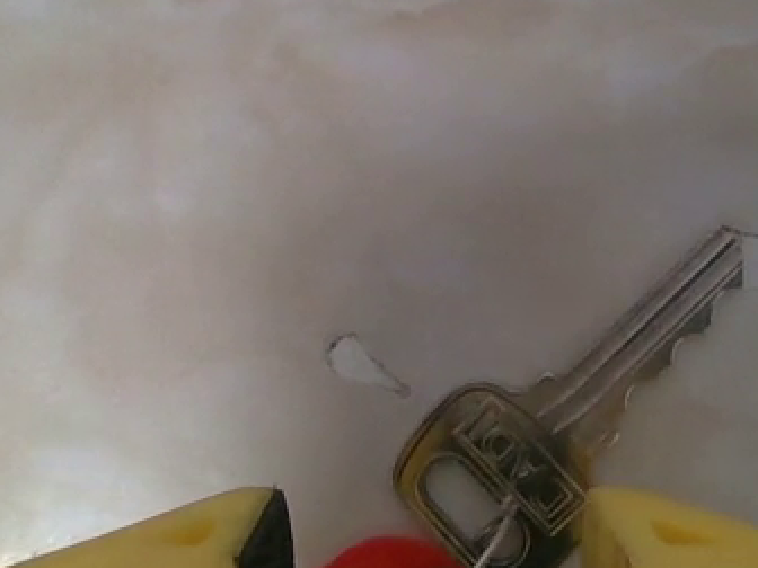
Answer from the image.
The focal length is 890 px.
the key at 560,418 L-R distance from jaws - Right: 1.6 centimeters
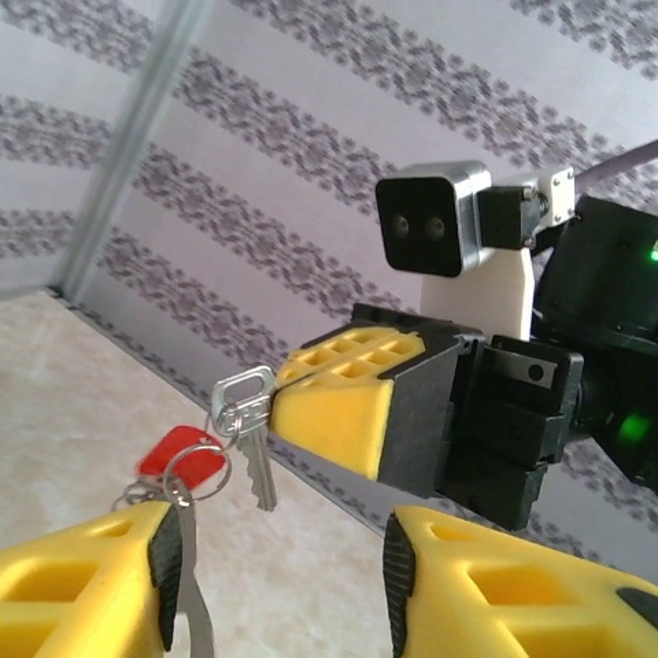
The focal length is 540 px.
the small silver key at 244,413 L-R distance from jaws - Left: 1.2 centimeters
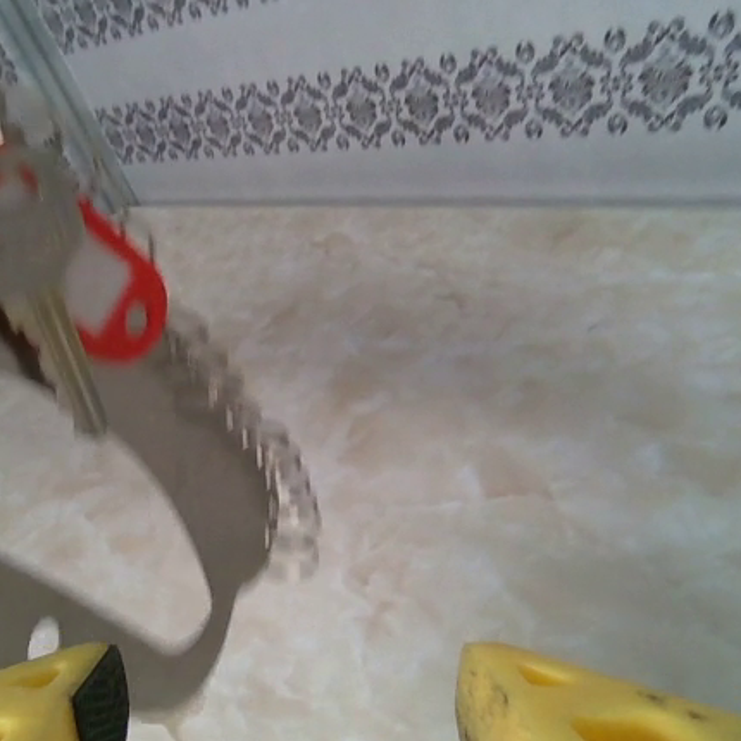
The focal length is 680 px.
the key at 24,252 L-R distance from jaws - Left: 4.2 centimeters
